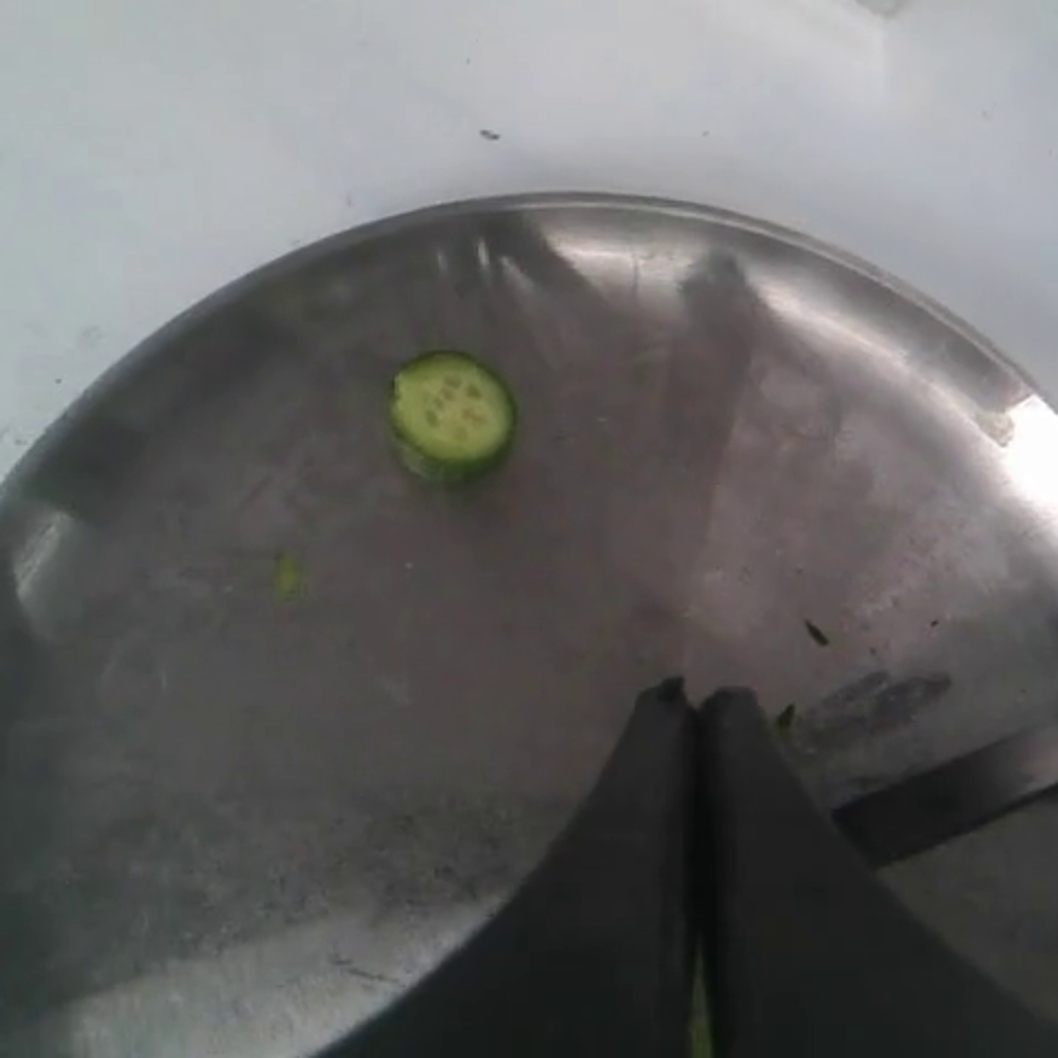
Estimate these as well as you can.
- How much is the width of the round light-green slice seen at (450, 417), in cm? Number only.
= 2.5
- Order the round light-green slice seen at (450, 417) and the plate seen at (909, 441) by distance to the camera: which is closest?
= round light-green slice
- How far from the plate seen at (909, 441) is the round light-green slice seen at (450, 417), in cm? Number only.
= 11.0
